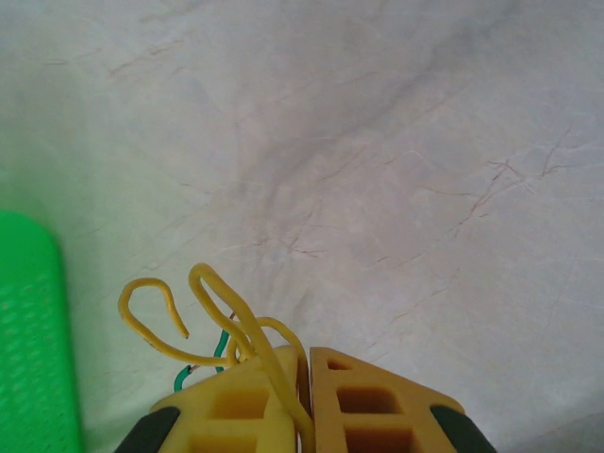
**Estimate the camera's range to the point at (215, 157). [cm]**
It's roughly 19 centimeters from the lens.

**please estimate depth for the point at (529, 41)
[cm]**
It's about 14 centimeters away.

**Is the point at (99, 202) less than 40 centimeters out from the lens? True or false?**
true

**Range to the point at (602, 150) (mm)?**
Roughly 133 millimeters from the viewpoint.

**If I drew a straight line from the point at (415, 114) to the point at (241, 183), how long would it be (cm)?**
~9 centimeters

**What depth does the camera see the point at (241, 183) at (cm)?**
Depth: 18 centimeters.

